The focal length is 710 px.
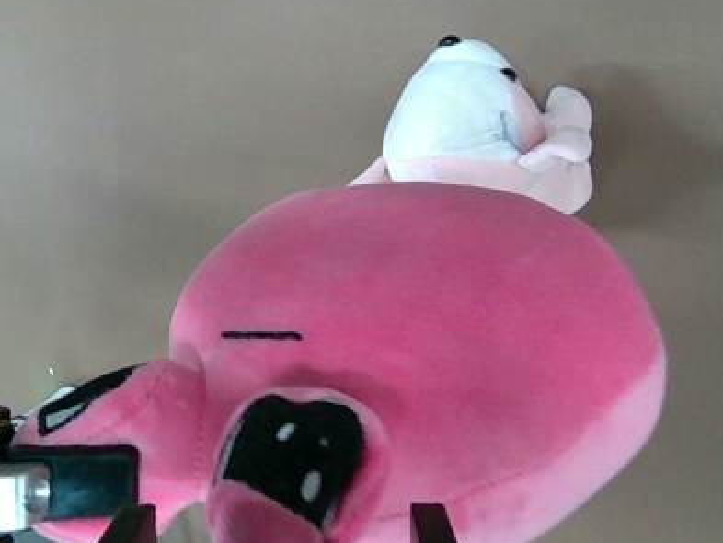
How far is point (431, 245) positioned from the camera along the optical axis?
0.738ft

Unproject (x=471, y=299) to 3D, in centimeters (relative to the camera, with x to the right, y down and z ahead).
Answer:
(3.3, 0.8, 21.5)

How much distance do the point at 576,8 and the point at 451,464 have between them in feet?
1.444

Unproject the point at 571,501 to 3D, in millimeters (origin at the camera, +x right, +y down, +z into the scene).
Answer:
(66, 72, 226)

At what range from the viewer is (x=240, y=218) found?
0.789 m

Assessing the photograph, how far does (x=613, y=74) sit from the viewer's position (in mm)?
535

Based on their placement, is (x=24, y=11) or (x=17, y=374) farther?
(x=17, y=374)

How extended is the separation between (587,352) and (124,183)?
77.1 centimetres

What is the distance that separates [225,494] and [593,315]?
0.425ft

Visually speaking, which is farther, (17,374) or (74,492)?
(17,374)

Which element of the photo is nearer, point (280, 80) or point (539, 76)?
point (539, 76)

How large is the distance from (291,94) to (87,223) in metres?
0.406

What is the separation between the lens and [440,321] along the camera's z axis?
0.692ft

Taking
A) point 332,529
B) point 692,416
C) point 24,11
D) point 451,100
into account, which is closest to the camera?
point 332,529

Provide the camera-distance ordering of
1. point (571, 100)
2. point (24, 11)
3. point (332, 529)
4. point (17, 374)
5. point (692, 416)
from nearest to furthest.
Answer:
point (332, 529)
point (571, 100)
point (692, 416)
point (24, 11)
point (17, 374)

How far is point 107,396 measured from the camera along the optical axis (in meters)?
0.198

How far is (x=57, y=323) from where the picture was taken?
106.2 cm

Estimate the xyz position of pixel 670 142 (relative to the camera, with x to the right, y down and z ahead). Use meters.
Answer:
(0.224, -0.094, 0.527)

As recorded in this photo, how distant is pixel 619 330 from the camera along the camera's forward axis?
230 millimetres

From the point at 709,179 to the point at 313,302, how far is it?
41.1cm

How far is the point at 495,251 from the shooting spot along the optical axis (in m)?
0.227

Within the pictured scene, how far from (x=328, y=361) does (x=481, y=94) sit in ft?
0.928

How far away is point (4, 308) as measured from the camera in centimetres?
114.8
